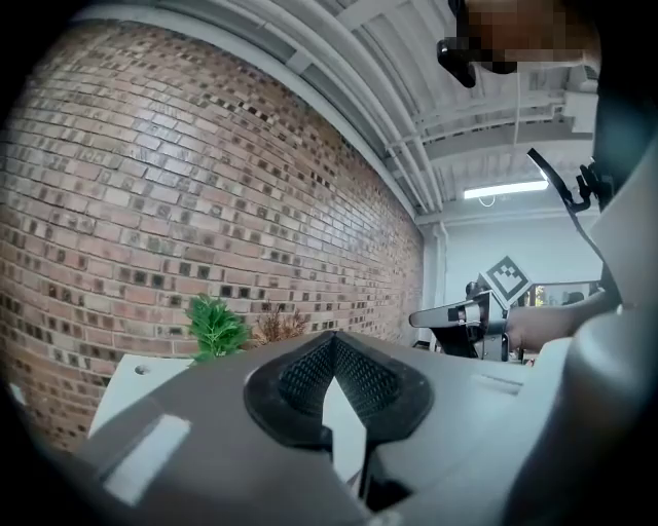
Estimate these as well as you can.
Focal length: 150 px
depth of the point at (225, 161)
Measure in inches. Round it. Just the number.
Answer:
21
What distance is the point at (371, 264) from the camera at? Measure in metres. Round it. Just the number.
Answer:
1.35
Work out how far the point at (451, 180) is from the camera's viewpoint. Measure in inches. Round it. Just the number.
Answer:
80
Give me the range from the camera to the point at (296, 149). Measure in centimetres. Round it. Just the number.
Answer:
79
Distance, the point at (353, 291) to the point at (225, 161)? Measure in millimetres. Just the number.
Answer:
1090
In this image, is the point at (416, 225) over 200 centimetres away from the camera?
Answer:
yes
